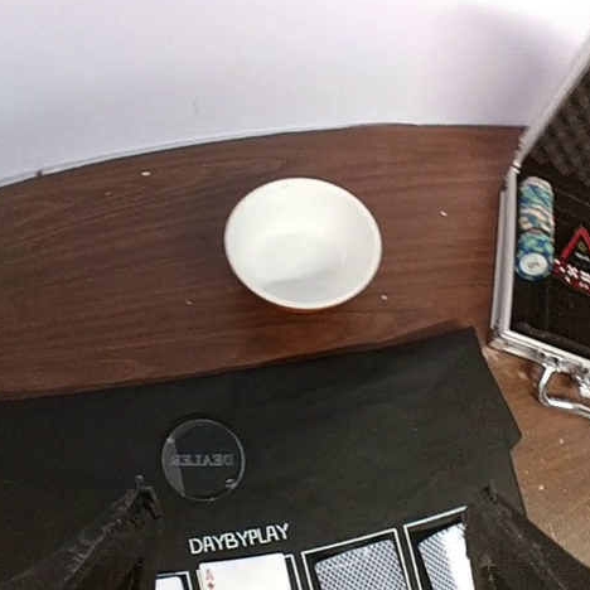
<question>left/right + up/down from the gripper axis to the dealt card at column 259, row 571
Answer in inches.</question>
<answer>Left by 1.5 in; down by 7.7 in</answer>
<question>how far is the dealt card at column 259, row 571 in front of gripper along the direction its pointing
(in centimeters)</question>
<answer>8.9 cm</answer>
